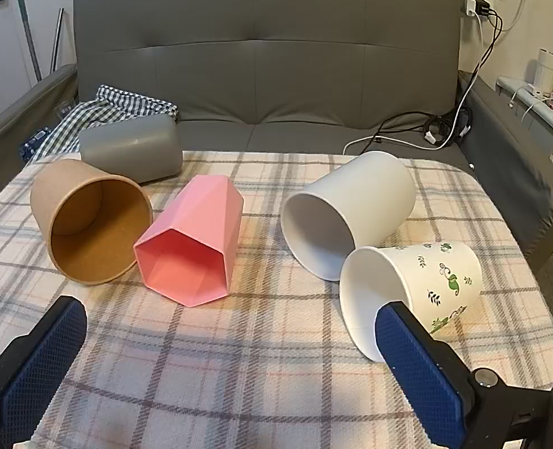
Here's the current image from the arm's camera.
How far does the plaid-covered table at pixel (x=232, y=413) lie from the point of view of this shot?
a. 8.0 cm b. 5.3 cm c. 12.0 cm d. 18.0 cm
d.
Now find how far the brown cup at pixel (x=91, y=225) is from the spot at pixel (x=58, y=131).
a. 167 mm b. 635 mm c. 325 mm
b.
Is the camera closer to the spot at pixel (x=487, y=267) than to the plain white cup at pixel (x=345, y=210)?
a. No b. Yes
a.
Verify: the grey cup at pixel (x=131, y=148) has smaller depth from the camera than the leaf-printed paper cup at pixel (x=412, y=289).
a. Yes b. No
b.
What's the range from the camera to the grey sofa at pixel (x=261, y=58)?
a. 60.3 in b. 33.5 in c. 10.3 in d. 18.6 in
b.
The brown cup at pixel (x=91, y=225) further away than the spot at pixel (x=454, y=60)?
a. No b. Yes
a.
